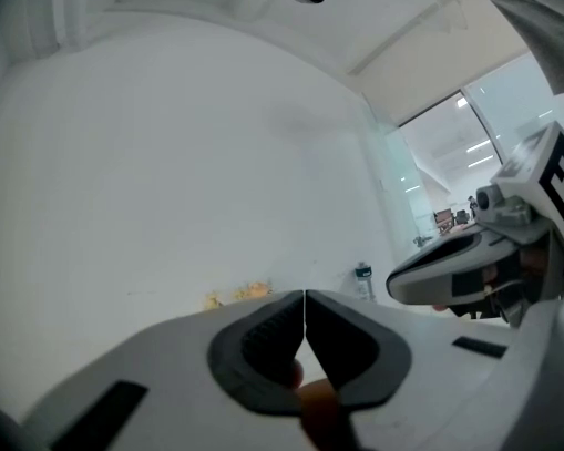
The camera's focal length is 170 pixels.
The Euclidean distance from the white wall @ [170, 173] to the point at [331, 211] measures 617 mm.
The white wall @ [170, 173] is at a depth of 434 mm.
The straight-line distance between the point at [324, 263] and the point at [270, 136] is 560 mm.
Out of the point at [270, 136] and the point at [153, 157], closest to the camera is the point at [153, 157].
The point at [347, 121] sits 1049 mm from the camera.
